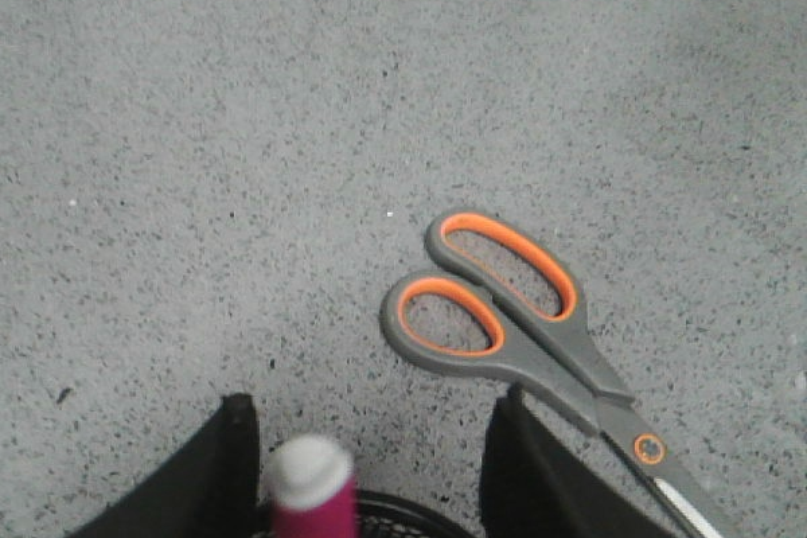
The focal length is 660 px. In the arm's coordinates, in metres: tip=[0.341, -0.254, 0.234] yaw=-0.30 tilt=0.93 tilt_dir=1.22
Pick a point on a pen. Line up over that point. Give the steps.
Pen: pixel (312, 525)
Spot straight below the gripper: (365, 467)
Error right in the image ≈ -0.009 m
Error up in the image ≈ -0.011 m
Image right, in the arm's axes = (cos(yaw), sin(yaw)) = (cos(-0.30), sin(-0.30)) = (0.955, -0.296)
Image up, in the arm's axes = (-sin(yaw), cos(yaw)) = (0.296, 0.955)
Move = error right × image right + error up × image up = -0.009 × (0.955, -0.296) + (-0.011) × (0.296, 0.955) = (-0.012, -0.008) m
Target = tip + move = (0.341, -0.254) + (-0.012, -0.008) = (0.329, -0.262) m
Length of the move = √((-0.012)² + (-0.008)²) = 0.014 m
Lined up to begin with (within 0.02 m)? 0.014 < 0.02, so yes
